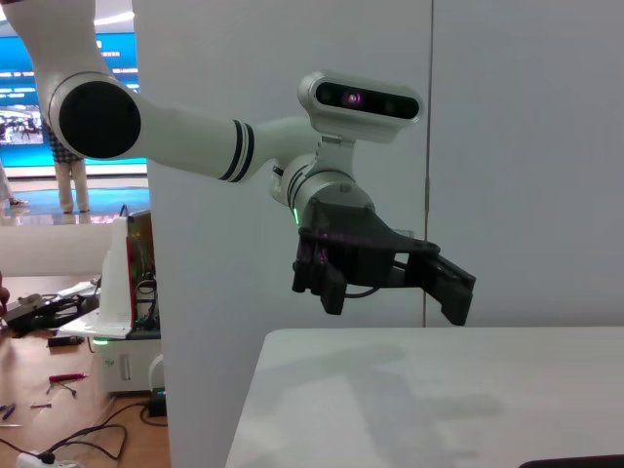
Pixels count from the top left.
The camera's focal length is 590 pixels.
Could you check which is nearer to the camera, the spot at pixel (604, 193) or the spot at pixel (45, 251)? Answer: It looks like the spot at pixel (604, 193) is nearer.
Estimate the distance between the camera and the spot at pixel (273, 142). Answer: Roughly 53.7cm.
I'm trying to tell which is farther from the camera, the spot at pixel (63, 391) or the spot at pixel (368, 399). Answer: I'd go with the spot at pixel (63, 391).
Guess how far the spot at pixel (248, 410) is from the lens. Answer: Maybe 58.7cm.
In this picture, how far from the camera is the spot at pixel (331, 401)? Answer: Approximately 60.2cm.
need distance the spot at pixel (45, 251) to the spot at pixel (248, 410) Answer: The distance is about 360.7cm.
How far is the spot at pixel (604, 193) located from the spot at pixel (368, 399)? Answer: That's roughly 43.6cm.
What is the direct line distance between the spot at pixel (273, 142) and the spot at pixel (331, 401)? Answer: They're about 26.7cm apart.
